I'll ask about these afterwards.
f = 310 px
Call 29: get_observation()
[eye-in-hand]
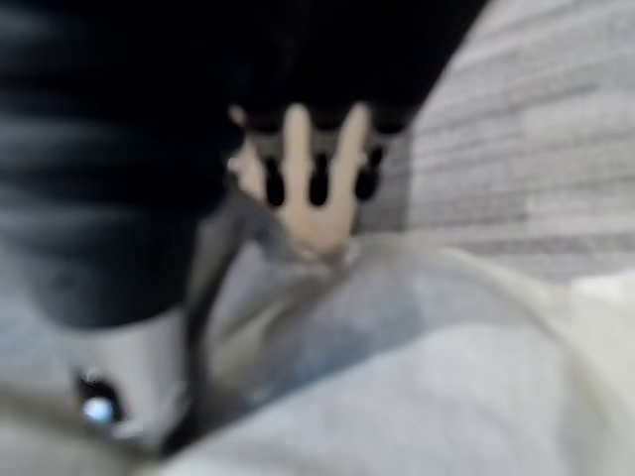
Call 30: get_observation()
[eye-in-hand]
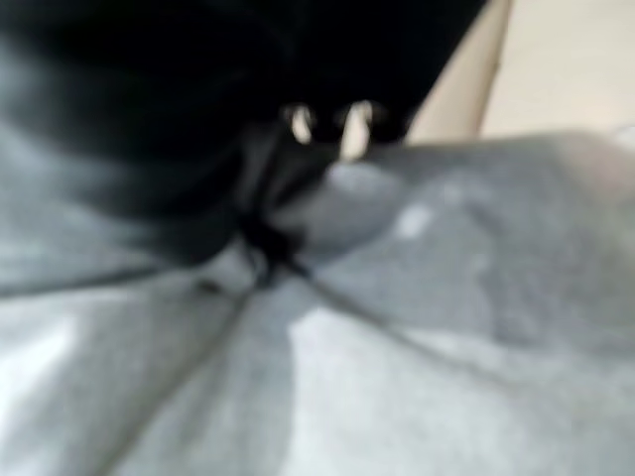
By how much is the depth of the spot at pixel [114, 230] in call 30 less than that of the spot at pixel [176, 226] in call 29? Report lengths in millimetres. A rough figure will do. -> 29 millimeters
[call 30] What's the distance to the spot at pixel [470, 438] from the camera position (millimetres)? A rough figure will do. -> 66 millimeters
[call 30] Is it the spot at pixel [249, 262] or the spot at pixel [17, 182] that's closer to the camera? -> the spot at pixel [17, 182]
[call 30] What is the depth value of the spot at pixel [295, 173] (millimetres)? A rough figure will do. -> 94 millimeters
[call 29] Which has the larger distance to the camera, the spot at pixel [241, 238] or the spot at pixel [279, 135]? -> the spot at pixel [241, 238]
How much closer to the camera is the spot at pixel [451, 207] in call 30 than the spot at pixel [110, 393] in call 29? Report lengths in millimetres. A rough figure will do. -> 50 millimeters
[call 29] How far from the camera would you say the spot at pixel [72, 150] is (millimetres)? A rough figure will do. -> 61 millimeters
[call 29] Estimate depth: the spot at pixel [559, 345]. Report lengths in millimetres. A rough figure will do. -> 173 millimeters
